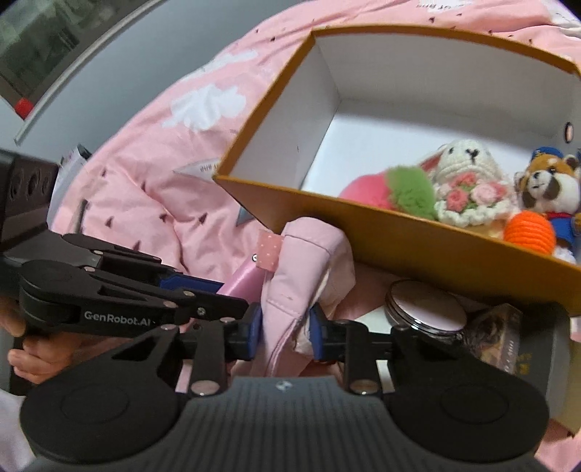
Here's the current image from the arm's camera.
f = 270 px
Operator: Say the depth of the point at (122, 181). Give it in centimetres. Round it.
Robot: Around 29 cm.
Operator: Taking 2.2 cm as the threshold, is the point at (476, 397) beyond it from the camera?
Robot: yes
Operator: the depth at the point at (177, 142)? Give it in centimetres. Round it.
Robot: It's about 29 cm away.
Operator: Report the depth value at the point at (398, 160). Give it in centimetres. Round it.
Robot: I'd say 26 cm.
Operator: Can you tell how much farther the camera is from the point at (72, 112) than from the point at (135, 198)? Give it in centimetres. Round it.
Robot: 57 cm.
Operator: Estimate the distance between the camera and the point at (463, 149). Give it in centimetres. Round it.
Robot: I'd say 18 cm.
